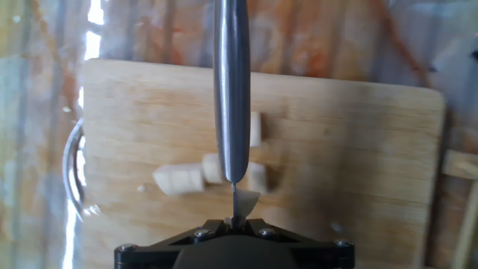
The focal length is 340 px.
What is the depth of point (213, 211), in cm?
33.0
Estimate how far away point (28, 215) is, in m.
0.391
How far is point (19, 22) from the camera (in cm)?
36.4
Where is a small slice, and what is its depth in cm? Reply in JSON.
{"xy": [178, 178], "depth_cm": 30.2}
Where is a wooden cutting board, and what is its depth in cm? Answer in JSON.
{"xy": [346, 152], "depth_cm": 29.9}
